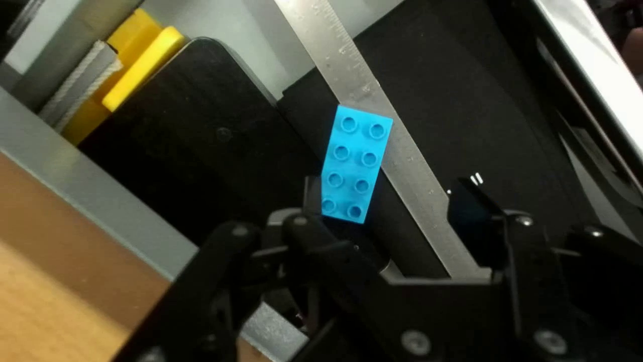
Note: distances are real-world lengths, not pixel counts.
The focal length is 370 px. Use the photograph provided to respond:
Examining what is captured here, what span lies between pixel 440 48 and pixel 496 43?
0.04 meters

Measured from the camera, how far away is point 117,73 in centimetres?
23.6

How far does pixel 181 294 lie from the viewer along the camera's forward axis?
8.7cm

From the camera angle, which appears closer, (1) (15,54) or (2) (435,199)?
(1) (15,54)

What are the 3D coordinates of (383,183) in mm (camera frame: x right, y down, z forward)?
(43, 0, 257)

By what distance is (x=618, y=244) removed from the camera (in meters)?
0.11

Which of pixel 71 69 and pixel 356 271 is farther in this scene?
pixel 71 69

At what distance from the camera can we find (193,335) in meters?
0.08

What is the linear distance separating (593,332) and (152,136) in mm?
248

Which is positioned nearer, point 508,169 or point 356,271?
point 356,271

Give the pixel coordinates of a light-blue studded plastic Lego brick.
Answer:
[356,163]

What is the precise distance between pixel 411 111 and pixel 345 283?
186 mm

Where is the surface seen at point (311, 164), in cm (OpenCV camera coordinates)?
(-0.7, -1.3, 25.4)

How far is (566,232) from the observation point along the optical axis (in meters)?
0.27

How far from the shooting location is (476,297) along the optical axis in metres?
0.09

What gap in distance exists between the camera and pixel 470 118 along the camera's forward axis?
0.824 ft

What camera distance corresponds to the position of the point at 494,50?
9.41 inches
